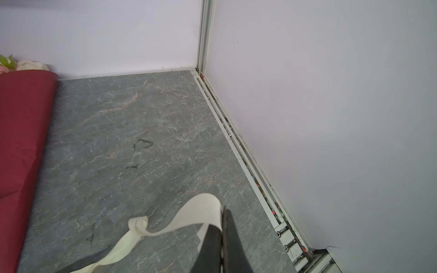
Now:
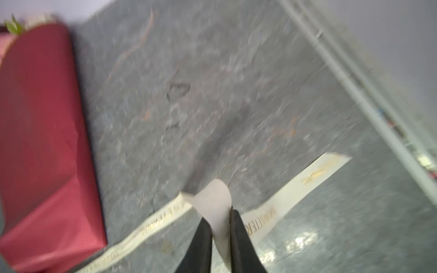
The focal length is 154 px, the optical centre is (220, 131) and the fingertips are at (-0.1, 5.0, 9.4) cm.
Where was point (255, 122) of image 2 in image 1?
[191, 172]
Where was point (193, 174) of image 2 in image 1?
[140, 204]
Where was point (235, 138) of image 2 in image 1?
[177, 181]
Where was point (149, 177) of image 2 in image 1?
[98, 204]
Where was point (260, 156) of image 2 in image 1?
[191, 194]
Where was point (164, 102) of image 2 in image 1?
[130, 149]
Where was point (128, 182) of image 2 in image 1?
[72, 207]
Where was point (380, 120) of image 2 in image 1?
[253, 182]
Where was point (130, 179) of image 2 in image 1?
[76, 205]
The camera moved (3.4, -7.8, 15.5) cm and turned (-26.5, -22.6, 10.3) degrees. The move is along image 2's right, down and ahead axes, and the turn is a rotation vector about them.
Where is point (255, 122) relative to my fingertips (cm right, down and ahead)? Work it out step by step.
Match in image 1: (191, 172)
Lens distortion: small, but non-square pixels can throw off triangulation
Estimated depth ≈ 24.4 cm
Right of the camera = (x − centre x) × depth / focal length = (255 − 220) × 24.4 / 154 = 5.5 cm
Down from the camera = (y − centre y) × depth / focal length = (122 − 131) × 24.4 / 154 = -1.4 cm
Offset = (right, down, depth) − fingertips = (5.5, -1.4, 24.4) − (-0.1, 5.0, 9.4) = (5.6, -6.4, 15.0) cm
If I closed now, would that point be between the fingertips? no
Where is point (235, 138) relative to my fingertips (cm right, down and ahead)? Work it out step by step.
Match in image 1: (177, 181)
Lens distortion: small, but non-square pixels can throw off triangulation
Estimated depth ≈ 24.6 cm
Right of the camera = (x − centre x) × depth / focal length = (235 − 220) × 24.6 / 154 = 2.4 cm
Down from the camera = (y − centre y) × depth / focal length = (138 − 131) × 24.6 / 154 = 1.1 cm
Offset = (right, down, depth) − fingertips = (2.4, 1.1, 24.6) − (-0.1, 5.0, 9.4) = (2.5, -3.9, 15.2) cm
If I closed now, would that point be between the fingertips? no
